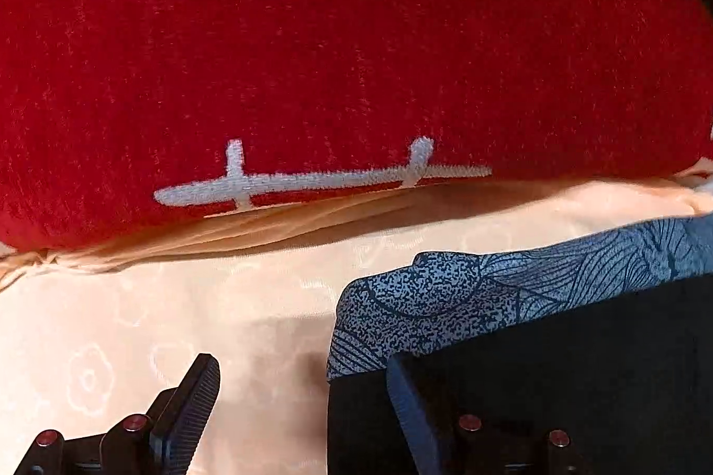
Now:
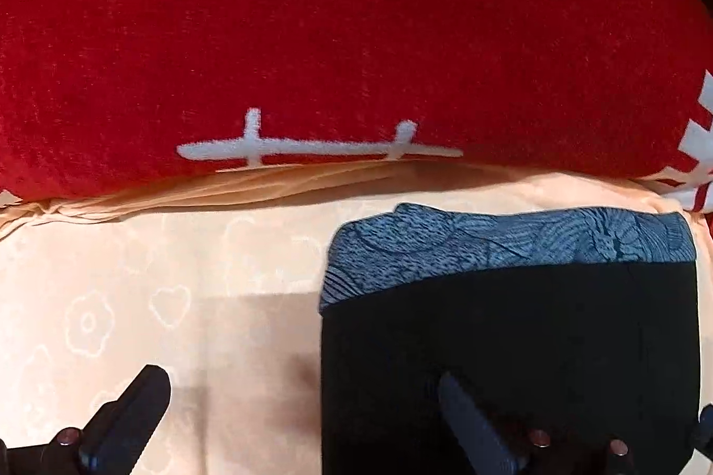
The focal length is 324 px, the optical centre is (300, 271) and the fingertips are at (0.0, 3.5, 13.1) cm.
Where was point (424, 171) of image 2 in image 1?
[449, 195]
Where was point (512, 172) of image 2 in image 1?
[546, 186]
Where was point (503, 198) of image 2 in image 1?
[539, 218]
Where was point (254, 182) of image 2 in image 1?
[253, 224]
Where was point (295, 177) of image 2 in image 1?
[299, 216]
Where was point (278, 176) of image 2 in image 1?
[278, 216]
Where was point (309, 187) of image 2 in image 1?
[317, 225]
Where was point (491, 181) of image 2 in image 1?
[524, 199]
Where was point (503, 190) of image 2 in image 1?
[538, 208]
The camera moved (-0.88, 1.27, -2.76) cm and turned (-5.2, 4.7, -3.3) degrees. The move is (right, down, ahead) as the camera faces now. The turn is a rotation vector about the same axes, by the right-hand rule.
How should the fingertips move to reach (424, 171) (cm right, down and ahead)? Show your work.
In image 1: (449, 195)
Lens distortion: too large to triangulate
Depth ≈ 21.2 cm
Right of the camera ≈ 8.9 cm
Down from the camera ≈ -7.2 cm
Offset = (right, down, depth) - fingertips = (8.9, -7.2, 21.2) - (0.0, 3.5, 13.1) = (8.9, -10.7, 8.1) cm
Would the fingertips close on that exact spot? no
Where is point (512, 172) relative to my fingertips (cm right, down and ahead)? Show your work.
In image 1: (546, 186)
Lens distortion: too large to triangulate
Depth ≈ 19.5 cm
Right of the camera ≈ 15.8 cm
Down from the camera ≈ -7.4 cm
Offset = (right, down, depth) - fingertips = (15.8, -7.4, 19.5) - (0.0, 3.5, 13.1) = (15.8, -10.9, 6.4) cm
Would the fingertips close on that exact spot? no
